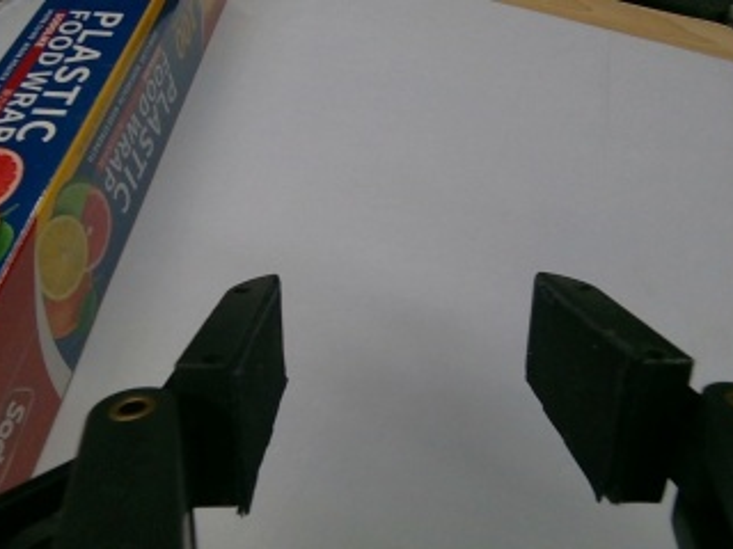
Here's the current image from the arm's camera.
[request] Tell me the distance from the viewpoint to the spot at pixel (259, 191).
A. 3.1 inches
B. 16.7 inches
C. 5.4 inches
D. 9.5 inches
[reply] D.
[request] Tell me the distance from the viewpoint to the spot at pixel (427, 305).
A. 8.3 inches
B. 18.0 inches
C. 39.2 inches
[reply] A.
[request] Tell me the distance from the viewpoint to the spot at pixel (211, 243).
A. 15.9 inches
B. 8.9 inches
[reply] B.
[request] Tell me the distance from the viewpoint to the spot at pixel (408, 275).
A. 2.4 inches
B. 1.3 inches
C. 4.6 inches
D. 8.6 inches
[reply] D.
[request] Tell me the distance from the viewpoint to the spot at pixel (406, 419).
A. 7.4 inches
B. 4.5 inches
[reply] A.
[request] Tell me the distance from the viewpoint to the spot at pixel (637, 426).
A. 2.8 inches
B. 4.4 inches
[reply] A.
